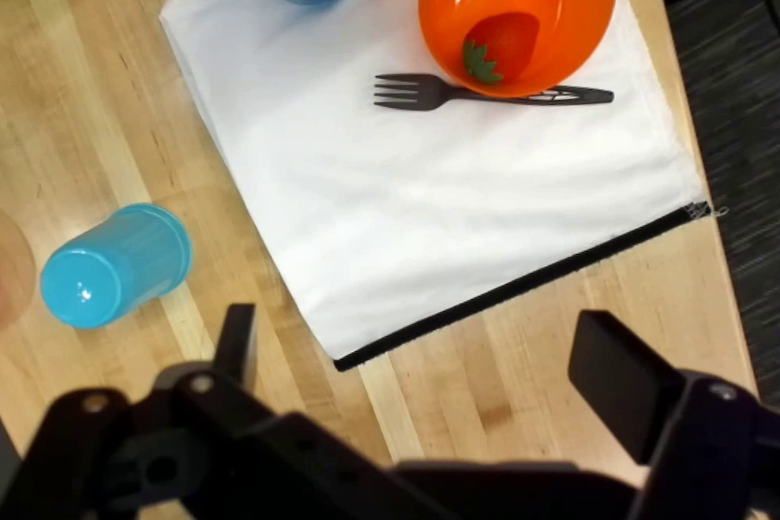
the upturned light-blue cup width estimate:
6.1 cm
